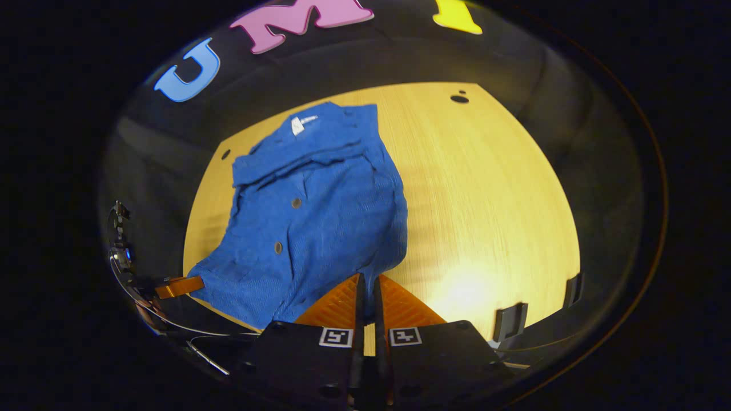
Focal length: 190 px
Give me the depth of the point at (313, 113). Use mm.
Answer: That's 476 mm.
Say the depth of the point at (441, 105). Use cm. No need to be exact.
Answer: Somewhere near 39 cm.
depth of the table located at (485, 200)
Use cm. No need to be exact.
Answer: Close to 27 cm.
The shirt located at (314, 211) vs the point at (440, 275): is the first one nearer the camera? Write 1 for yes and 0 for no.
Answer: 0
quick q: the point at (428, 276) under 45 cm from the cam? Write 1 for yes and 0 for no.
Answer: 1
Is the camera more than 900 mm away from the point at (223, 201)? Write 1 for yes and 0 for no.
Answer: 0
